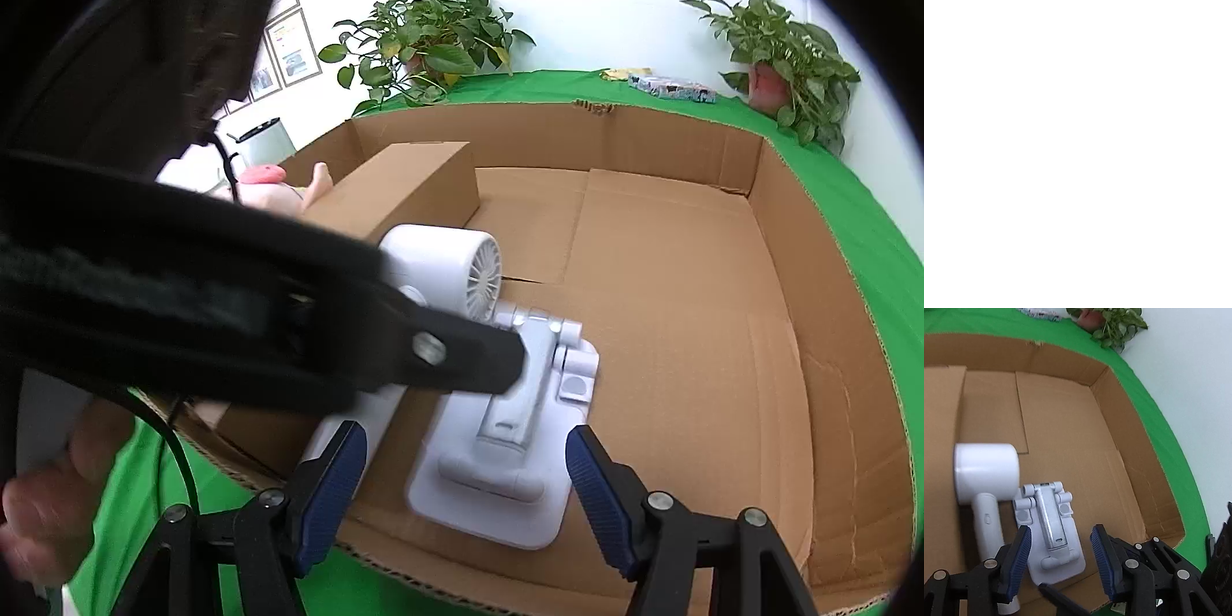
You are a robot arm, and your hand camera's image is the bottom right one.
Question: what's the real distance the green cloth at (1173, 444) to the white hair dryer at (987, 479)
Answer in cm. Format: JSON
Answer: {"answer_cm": 62.8}

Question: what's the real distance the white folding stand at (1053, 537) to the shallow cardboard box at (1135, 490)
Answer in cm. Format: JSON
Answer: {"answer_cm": 19.4}

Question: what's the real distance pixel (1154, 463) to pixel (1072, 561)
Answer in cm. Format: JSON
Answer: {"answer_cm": 20.0}

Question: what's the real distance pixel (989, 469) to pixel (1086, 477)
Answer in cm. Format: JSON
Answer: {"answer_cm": 15.6}

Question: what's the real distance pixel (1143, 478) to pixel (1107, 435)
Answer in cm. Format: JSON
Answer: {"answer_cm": 10.6}

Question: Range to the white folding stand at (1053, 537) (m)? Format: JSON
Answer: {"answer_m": 0.161}

